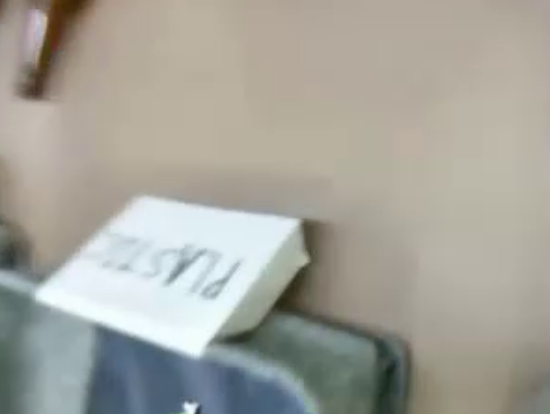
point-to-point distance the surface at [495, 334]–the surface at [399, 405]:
5.6cm
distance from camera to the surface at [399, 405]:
30.6cm
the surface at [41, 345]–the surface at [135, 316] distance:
14.7cm
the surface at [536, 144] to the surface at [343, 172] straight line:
9.6cm
